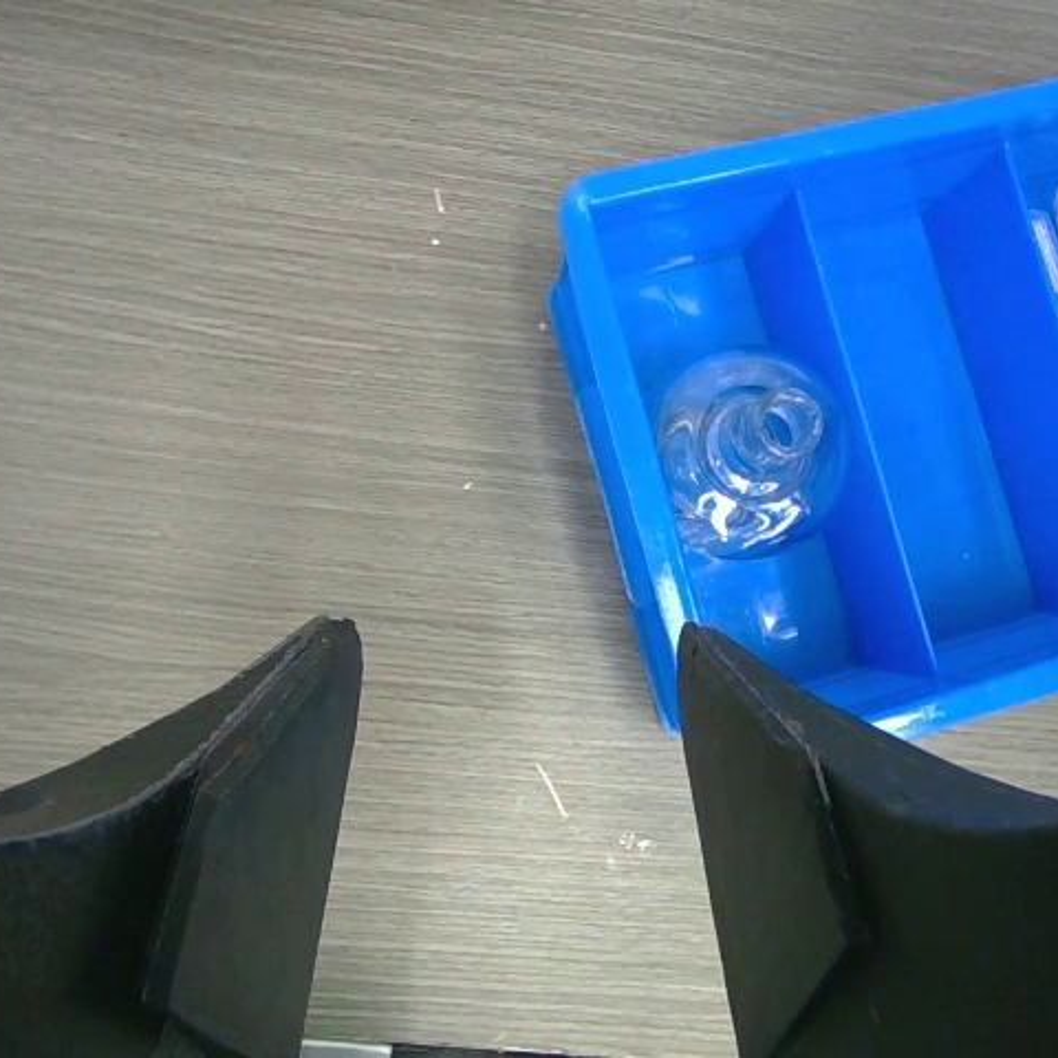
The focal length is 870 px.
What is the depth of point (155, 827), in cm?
6.8
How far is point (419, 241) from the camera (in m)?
0.35
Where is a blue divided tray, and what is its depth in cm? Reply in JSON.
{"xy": [966, 585], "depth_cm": 36.1}
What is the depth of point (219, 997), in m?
0.08
